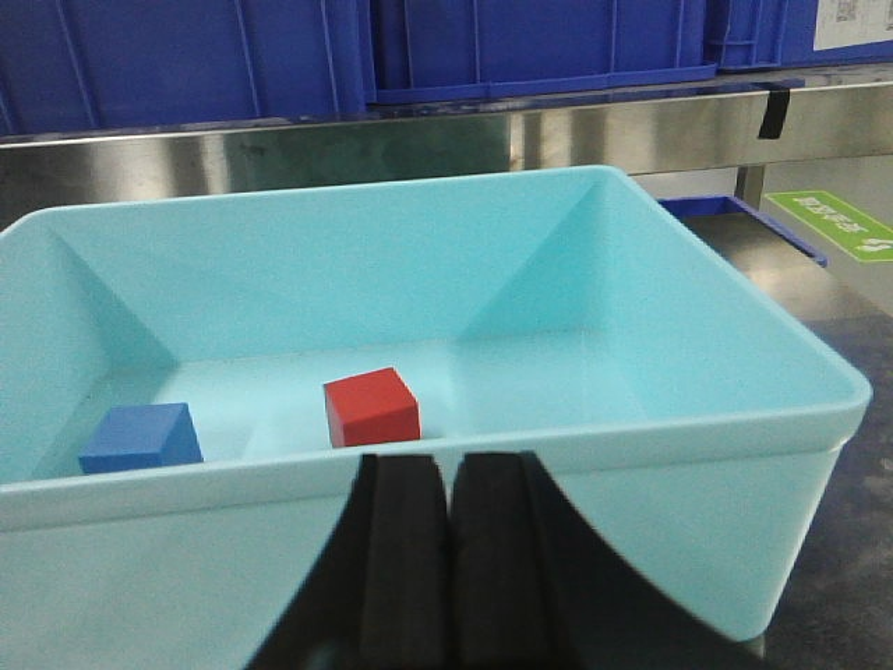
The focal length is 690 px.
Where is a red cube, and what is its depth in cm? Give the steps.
Location: (370, 408)
Edge pixels: (327, 413), (417, 402)
Size in the image = √((417 − 327)² + (413 − 402)²) = 91 px
Real size ≈ 4.2 cm
Depth = focal length × real size / size in the image = 690 × 4.2 / 91 = 31.8 cm
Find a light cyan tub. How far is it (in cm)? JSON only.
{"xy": [726, 419], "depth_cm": 18.9}
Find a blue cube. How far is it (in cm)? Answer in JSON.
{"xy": [141, 438], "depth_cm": 28.8}
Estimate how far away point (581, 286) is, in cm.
41.4
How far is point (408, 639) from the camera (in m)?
0.07
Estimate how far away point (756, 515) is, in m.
0.21
